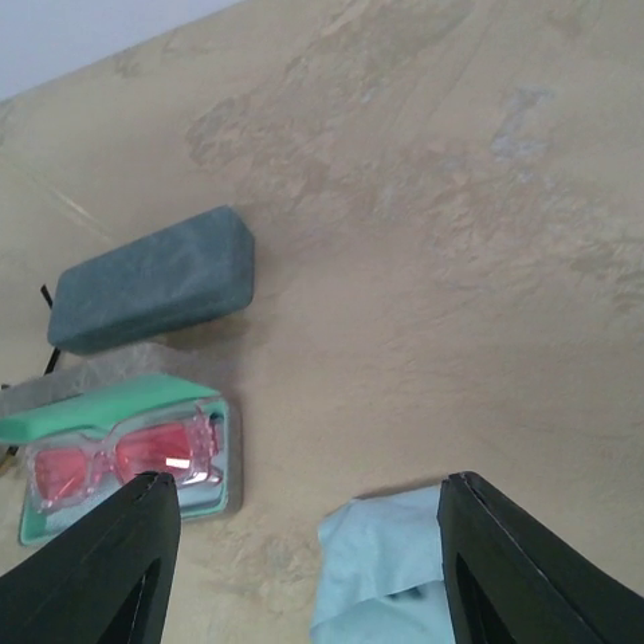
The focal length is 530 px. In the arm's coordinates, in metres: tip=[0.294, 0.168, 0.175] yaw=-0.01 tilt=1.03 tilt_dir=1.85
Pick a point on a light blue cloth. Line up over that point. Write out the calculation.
Light blue cloth: at (381, 565)
Going straight down, the gripper lands at: (477, 566)
Offset right in the picture ≈ -0.038 m
Offset up in the picture ≈ 0.001 m
Picture right, in the arm's axes = (cos(yaw), sin(yaw)) = (cos(-0.01), sin(-0.01)) = (1.000, -0.010)
Picture up, in the arm's axes = (-sin(yaw), cos(yaw)) = (0.010, 1.000)
Move = offset right × picture right + offset up × picture up = -0.038 × (1.000, -0.010) + 0.001 × (0.010, 1.000) = (-0.038, 0.001) m
Target = tip + move = (0.294, 0.168) + (-0.038, 0.001) = (0.256, 0.169) m
Distance to move = √((-0.038)² + 0.001²) = 0.038 m
Lined up to begin with (within 0.02 m)? 0.038 ≥ 0.02, so no
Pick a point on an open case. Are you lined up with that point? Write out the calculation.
Open case: at (199, 494)
Going straight down, the gripper lands at: (477, 566)
Offset right in the picture ≈ -0.148 m
Offset up in the picture ≈ 0.041 m
Picture right, in the arm's axes = (cos(yaw), sin(yaw)) = (cos(-0.01), sin(-0.01)) = (1.000, -0.010)
Picture up, in the arm's axes = (-sin(yaw), cos(yaw)) = (0.010, 1.000)
Move = offset right × picture right + offset up × picture up = -0.148 × (1.000, -0.010) + 0.041 × (0.010, 1.000) = (-0.148, 0.042) m
Target = tip + move = (0.294, 0.168) + (-0.148, 0.042) = (0.146, 0.210) m
Distance to move = √((-0.148)² + 0.042²) = 0.154 m
Lined up (within 0.02 m)? 0.154 ≥ 0.02, so no
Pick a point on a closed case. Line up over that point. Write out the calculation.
Closed case: at (152, 279)
Going straight down, the gripper lands at: (477, 566)
Offset right in the picture ≈ -0.181 m
Offset up in the picture ≈ 0.177 m
Picture right, in the arm's axes = (cos(yaw), sin(yaw)) = (cos(-0.01), sin(-0.01)) = (1.000, -0.010)
Picture up, in the arm's axes = (-sin(yaw), cos(yaw)) = (0.010, 1.000)
Move = offset right × picture right + offset up × picture up = -0.181 × (1.000, -0.010) + 0.177 × (0.010, 1.000) = (-0.179, 0.179) m
Target = tip + move = (0.294, 0.168) + (-0.179, 0.179) = (0.115, 0.347) m
Distance to move = √((-0.179)² + 0.179²) = 0.253 m
Lined up to begin with (within 0.02 m)? 0.253 ≥ 0.02, so no
